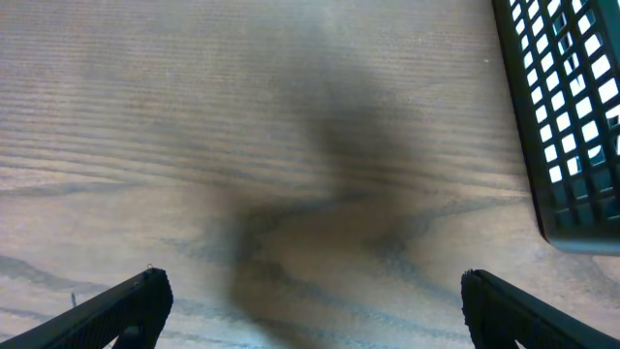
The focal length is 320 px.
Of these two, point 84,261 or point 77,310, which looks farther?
point 84,261

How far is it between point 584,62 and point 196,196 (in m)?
0.23

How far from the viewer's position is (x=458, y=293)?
0.582ft

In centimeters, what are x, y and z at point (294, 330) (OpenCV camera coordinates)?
(-1.0, 8.6, 17.5)

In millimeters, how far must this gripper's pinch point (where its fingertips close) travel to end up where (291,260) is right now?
93

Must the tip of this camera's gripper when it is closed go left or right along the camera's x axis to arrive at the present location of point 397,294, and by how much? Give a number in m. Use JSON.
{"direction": "right", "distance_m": 0.050}

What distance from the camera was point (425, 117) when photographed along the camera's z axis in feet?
0.69

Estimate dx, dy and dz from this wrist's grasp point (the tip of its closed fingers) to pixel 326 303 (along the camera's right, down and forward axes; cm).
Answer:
(0.9, 3.9, 8.3)

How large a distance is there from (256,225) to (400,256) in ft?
0.29

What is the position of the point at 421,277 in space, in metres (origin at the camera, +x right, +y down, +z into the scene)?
(0.063, 0.059, 0.181)

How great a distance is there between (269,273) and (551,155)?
175mm

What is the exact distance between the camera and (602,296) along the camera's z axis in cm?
17.4

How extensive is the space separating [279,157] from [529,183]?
0.518ft

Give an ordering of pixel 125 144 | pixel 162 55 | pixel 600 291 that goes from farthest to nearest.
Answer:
pixel 162 55
pixel 125 144
pixel 600 291

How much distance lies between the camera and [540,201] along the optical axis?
187mm

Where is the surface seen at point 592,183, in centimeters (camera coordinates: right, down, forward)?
(13.6, 0.4, 15.1)

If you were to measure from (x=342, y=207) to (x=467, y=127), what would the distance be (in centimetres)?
9.9

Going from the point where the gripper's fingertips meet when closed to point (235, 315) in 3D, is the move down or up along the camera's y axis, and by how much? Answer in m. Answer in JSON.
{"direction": "down", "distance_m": 0.046}

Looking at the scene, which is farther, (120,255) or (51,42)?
(51,42)

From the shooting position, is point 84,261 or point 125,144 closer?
point 84,261

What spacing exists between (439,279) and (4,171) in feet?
0.95

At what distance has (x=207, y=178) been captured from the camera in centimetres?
20.3

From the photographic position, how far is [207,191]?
0.657 ft

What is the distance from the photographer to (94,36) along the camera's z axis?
0.788 ft

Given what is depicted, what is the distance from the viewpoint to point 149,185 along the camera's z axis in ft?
0.67

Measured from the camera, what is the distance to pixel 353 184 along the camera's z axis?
198mm

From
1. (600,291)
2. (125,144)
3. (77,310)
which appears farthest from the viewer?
(125,144)
